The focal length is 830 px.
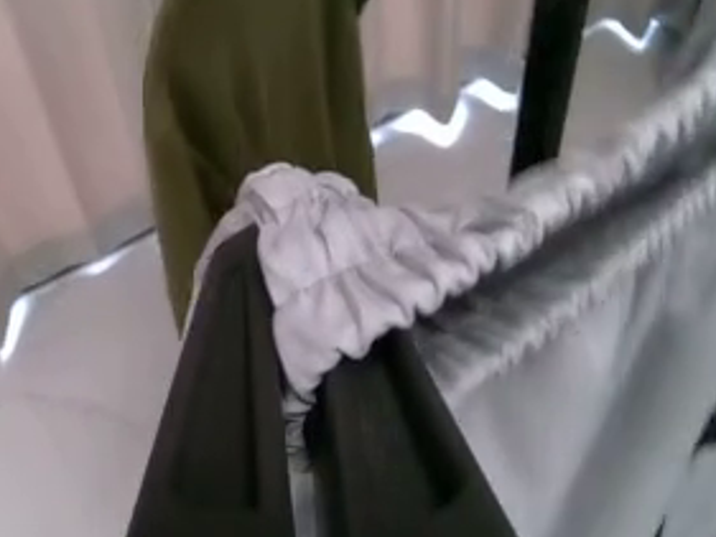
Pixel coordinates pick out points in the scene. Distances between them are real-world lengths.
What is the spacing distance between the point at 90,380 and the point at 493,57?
1091 millimetres

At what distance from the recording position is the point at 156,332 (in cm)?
145.1

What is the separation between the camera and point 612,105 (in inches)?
74.85

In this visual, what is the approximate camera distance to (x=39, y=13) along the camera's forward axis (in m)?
1.206

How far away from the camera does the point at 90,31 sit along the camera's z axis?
50.41 inches

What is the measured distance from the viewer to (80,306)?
4.923ft

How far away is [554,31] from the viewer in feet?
2.485

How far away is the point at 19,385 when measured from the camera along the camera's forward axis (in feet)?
4.497

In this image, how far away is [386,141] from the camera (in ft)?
5.931

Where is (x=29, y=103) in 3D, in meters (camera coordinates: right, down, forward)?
(-0.536, -0.272, 1.287)

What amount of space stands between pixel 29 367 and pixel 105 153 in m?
0.407

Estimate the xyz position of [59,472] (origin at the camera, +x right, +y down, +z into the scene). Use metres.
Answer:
(-0.472, 0.326, 1.255)

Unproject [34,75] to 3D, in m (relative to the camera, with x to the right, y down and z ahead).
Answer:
(-0.515, -0.310, 1.258)

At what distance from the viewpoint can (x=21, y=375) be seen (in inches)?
54.67
